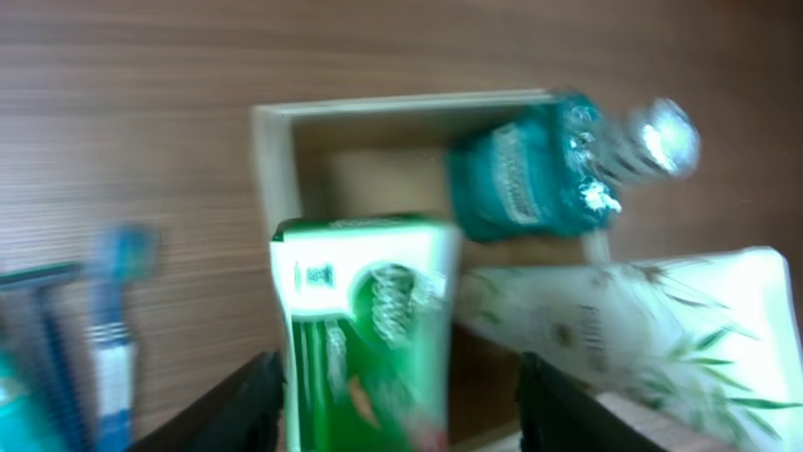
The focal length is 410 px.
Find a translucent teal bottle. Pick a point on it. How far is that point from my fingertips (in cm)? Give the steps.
Where the fingertips would meet: at (398, 371), depth ≈ 9.5 cm
Translucent teal bottle: at (540, 171), depth ≈ 22.5 cm
Forward = object depth - fingertip depth = 22.5 - 9.5 = 13.0 cm
Right of the fingertips ≈ 7.7 cm
Down from the fingertips ≈ -6.4 cm
Distance = sqrt(forward^2 + right^2 + down^2) = sqrt(13.0^2 + 7.7^2 + (-6.4)^2) = 16.4 cm
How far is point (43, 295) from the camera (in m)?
0.230
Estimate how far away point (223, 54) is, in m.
0.273
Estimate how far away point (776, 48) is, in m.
0.512
